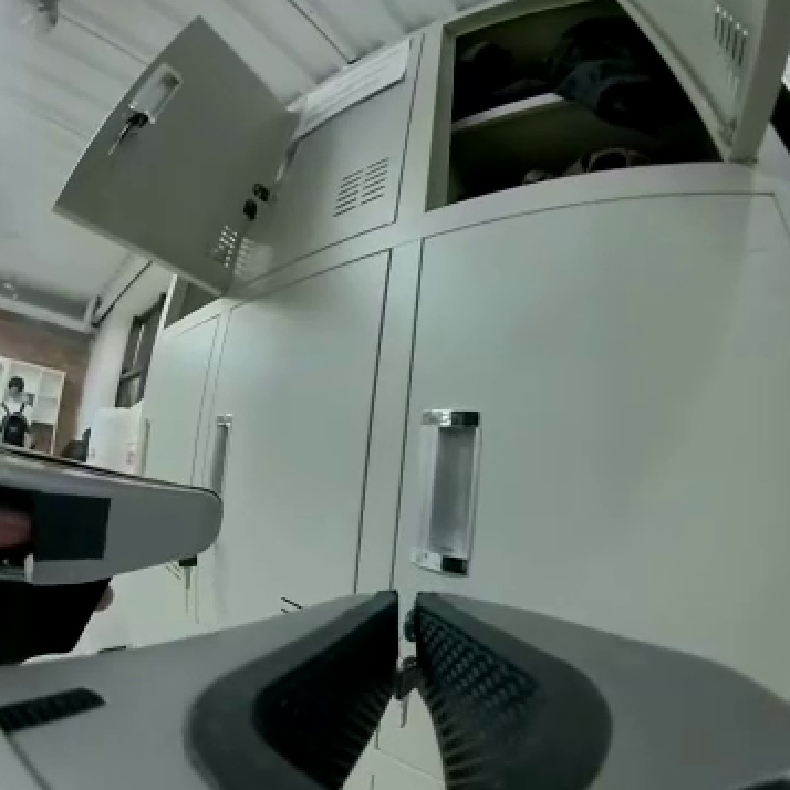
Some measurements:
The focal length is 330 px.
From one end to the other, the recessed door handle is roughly 10.6 centimeters.
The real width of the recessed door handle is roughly 3.9 centimeters.
